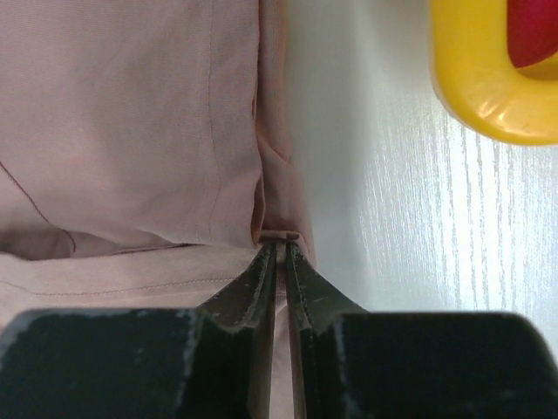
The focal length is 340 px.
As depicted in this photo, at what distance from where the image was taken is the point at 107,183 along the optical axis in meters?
0.160

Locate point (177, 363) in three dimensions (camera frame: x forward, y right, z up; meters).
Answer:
(0.035, -0.011, -0.017)

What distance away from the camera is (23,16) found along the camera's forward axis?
0.144 metres

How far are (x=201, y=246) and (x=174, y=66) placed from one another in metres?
0.077

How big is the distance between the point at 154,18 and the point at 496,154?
140 mm

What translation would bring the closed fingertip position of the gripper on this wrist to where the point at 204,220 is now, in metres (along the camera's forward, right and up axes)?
(0.000, -0.032, 0.010)

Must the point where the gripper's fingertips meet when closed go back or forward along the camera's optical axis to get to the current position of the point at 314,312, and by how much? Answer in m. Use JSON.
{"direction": "back", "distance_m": 0.074}

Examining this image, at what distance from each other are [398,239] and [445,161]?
0.121ft

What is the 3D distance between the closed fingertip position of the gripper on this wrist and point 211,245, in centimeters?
3.0

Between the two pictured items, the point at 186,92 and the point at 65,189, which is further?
the point at 65,189

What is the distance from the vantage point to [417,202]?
0.451 ft

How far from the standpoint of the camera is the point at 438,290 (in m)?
0.147

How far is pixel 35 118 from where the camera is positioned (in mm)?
155

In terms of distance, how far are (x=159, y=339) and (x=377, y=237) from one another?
12.5 cm

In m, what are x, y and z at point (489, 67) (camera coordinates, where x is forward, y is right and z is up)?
(0.062, 0.038, 0.025)

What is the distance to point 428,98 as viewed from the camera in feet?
0.408

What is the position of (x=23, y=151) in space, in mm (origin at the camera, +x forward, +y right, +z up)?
(161, -122, 25)

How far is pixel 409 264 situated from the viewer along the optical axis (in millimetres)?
147

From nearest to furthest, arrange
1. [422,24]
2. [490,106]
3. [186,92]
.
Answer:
1. [490,106]
2. [422,24]
3. [186,92]

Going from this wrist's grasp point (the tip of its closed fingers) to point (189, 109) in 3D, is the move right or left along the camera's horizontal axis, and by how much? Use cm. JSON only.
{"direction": "left", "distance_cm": 3.6}

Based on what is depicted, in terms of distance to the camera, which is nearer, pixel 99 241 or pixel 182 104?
pixel 182 104

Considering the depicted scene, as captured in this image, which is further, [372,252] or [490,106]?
[372,252]

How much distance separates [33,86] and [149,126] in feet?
0.184

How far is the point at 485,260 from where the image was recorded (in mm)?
138

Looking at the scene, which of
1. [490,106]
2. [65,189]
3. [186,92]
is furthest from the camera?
[65,189]

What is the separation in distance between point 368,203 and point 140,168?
0.102m

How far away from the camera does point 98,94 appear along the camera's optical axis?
14.8 centimetres
